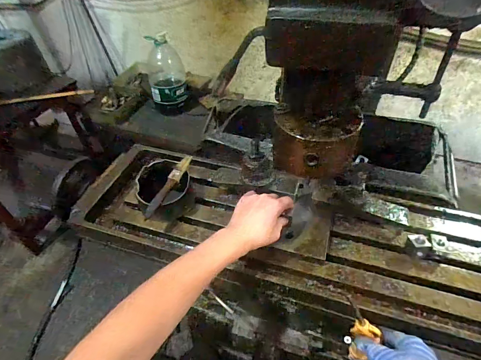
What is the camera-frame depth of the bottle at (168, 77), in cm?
152.5
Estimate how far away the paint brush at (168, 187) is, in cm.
55.7
